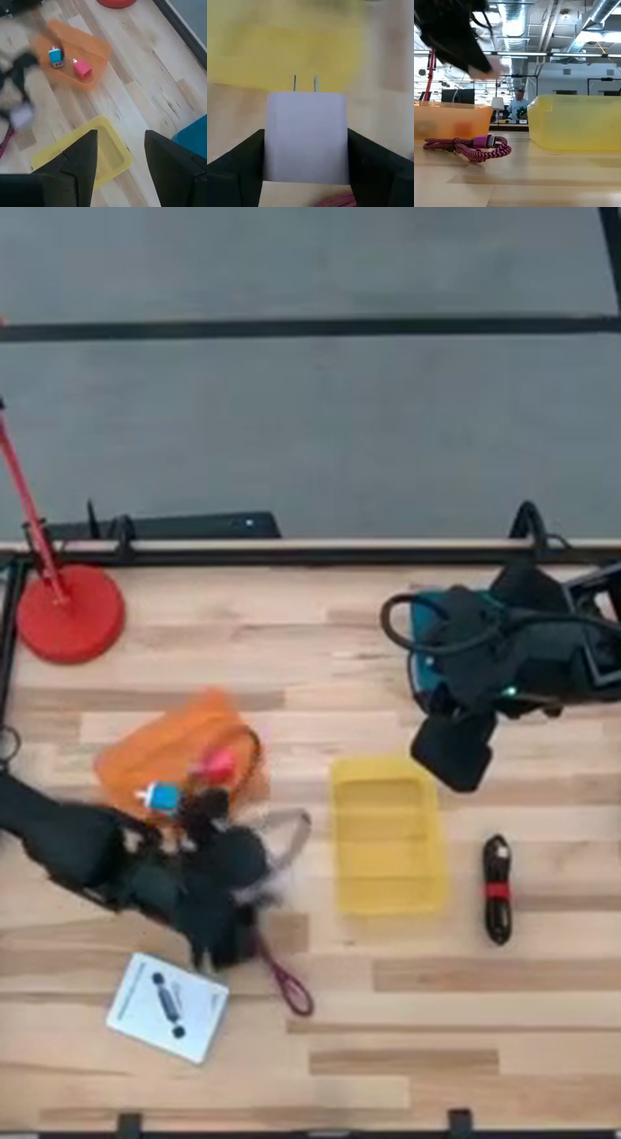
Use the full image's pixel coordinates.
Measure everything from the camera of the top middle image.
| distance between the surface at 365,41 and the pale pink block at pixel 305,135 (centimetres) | 23.3 |
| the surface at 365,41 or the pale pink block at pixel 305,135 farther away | surface at 365,41 |
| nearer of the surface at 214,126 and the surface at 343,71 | surface at 214,126 |
